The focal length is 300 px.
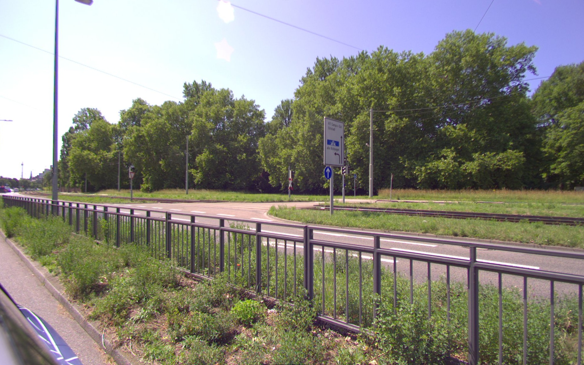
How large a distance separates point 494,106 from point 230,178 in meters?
47.7

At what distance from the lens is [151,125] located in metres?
65.6

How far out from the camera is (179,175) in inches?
2580

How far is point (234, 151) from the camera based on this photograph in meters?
64.2

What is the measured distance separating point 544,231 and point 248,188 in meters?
63.9

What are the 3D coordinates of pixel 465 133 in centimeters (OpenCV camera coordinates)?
(2284, -605, 3894)

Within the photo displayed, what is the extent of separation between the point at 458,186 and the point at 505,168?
536 centimetres

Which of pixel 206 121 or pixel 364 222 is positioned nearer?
pixel 364 222

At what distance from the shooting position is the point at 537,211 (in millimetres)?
15667

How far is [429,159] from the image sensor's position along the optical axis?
39.7 metres

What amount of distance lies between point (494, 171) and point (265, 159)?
112ft

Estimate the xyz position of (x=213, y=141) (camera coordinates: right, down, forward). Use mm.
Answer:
(-18671, -9863, 76514)

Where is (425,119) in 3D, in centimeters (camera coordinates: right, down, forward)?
(1946, -857, 4282)

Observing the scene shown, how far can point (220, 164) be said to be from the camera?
67126 mm

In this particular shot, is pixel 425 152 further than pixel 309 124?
No

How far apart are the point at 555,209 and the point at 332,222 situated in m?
12.9

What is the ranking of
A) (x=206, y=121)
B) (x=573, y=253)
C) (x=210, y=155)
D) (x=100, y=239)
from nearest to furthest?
1. (x=100, y=239)
2. (x=573, y=253)
3. (x=210, y=155)
4. (x=206, y=121)

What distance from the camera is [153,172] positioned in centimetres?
6667

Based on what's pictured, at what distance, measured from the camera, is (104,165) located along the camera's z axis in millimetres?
79236

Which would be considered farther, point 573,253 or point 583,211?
point 583,211

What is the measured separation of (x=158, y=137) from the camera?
65638 millimetres

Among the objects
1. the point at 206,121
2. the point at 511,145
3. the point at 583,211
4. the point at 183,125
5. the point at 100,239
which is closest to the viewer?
the point at 100,239

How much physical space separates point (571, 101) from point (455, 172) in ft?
109
